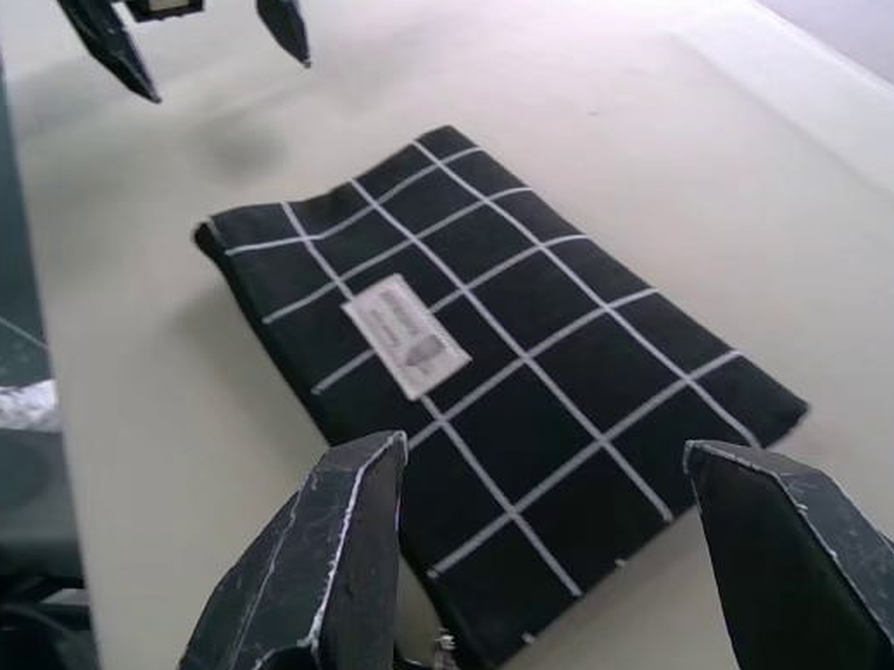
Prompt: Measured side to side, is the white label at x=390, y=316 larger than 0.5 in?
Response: yes

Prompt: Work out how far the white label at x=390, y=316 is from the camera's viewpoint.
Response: Maybe 256 mm.

